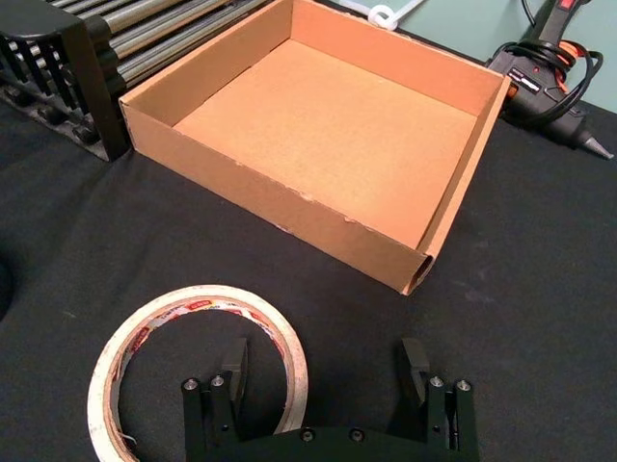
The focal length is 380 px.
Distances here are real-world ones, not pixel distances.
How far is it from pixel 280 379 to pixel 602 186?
0.280 meters

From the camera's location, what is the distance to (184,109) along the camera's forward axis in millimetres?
271

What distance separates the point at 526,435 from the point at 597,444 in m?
0.034

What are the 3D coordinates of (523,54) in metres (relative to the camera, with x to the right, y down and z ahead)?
(0.168, -0.144, 0.296)

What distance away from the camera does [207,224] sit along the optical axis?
0.222 meters

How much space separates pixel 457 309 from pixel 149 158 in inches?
8.32

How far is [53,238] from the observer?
206 millimetres

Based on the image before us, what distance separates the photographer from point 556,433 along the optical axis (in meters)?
0.176

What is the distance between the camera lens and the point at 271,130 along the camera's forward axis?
0.277 meters

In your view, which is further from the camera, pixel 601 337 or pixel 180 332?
pixel 601 337

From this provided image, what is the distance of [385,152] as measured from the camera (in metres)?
0.278

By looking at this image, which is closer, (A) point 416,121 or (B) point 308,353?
(B) point 308,353

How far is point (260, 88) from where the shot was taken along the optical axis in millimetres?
307

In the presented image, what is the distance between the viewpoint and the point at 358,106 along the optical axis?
0.307 m

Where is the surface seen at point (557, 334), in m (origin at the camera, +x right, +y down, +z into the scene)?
(0.135, 0.054, 0.206)

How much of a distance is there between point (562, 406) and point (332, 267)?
0.133 meters

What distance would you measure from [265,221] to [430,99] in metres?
0.195

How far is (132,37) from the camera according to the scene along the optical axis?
0.710 feet

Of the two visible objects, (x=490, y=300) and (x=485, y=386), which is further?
(x=490, y=300)

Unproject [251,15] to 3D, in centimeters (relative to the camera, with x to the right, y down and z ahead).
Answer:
(-4.7, -17.5, 29.8)

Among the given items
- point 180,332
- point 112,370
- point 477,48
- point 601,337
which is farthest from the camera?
point 477,48

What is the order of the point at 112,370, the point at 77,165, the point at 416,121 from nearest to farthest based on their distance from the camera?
1. the point at 112,370
2. the point at 77,165
3. the point at 416,121

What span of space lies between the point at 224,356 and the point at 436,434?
9.8cm
